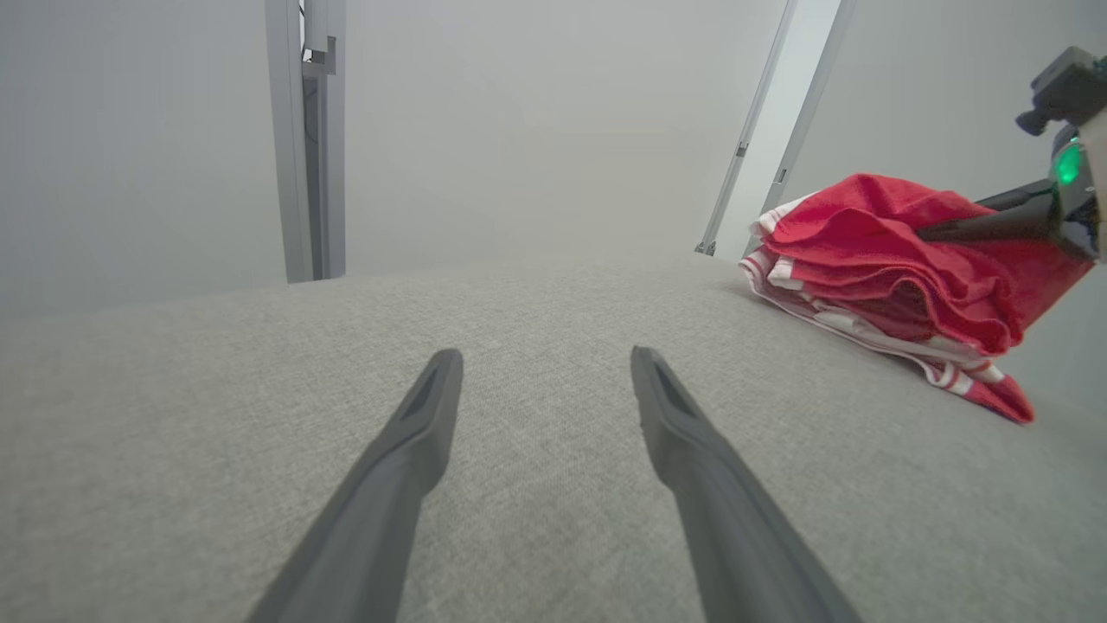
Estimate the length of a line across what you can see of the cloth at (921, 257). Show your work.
True size ~ 10.9 cm
Edge pixels: (880, 350), (951, 192)
Apparent size = sqrt((951 - 880)**2 + (350 - 192)**2) = 173 px
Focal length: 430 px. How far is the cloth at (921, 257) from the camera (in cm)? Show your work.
Depth = focal length * true size / apparent size = 430 * 10.9 / 173 = 27.1 cm
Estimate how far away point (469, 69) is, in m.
0.540
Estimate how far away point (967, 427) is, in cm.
21.9
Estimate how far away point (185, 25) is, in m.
0.349
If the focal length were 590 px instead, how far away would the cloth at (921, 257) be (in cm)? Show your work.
Depth = focal length * true size / apparent size = 590 * 10.9 / 173 = 37.2 cm
